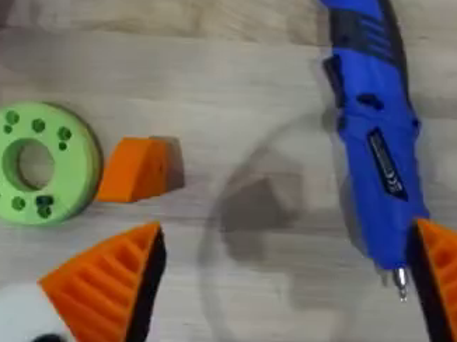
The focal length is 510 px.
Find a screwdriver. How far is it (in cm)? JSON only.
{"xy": [374, 126], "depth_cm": 33.3}
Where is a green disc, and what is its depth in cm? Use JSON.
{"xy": [34, 163], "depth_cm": 38.1}
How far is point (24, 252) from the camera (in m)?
0.390
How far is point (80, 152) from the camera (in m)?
0.360
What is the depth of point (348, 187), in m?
0.378
